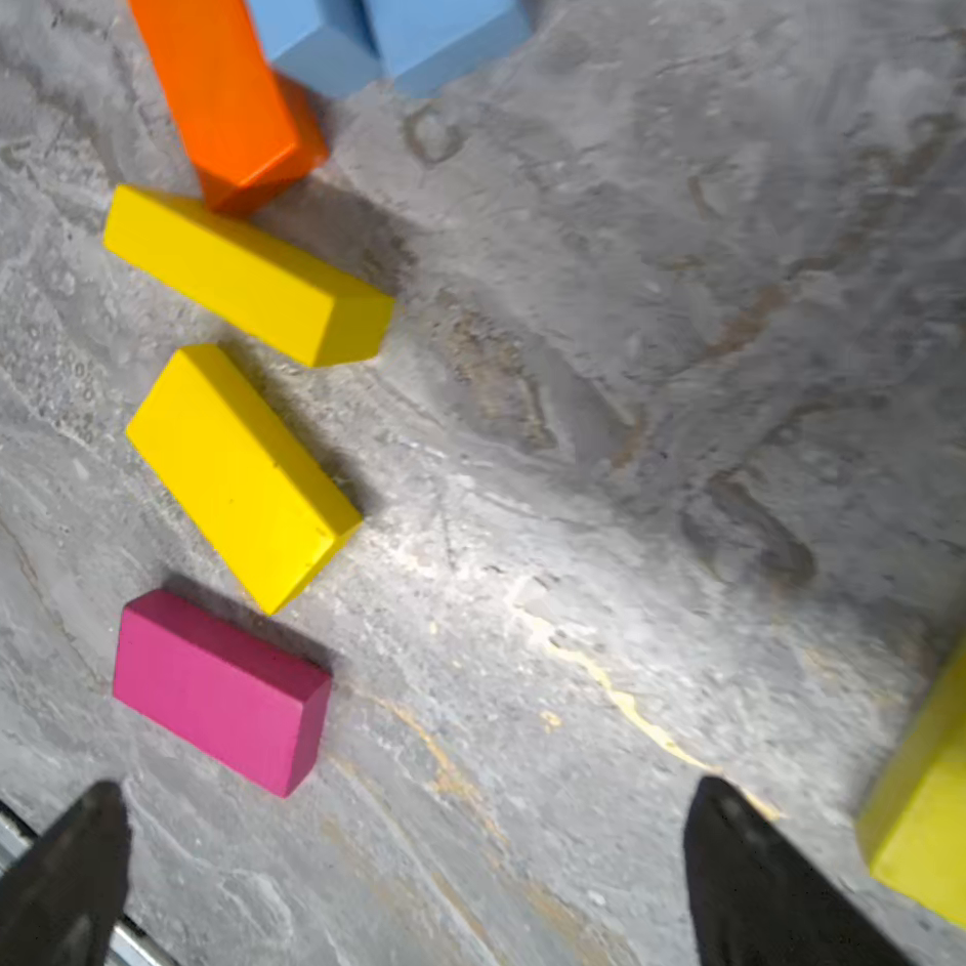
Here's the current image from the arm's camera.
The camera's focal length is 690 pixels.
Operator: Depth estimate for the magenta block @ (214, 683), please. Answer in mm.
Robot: 183 mm
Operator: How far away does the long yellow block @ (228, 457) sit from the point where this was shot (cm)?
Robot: 17.1 cm
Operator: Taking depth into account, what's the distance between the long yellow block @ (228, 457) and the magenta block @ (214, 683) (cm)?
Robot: 5.8 cm
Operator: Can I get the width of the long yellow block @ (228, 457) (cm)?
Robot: 3.3 cm
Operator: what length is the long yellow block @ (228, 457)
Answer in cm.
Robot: 6.1 cm
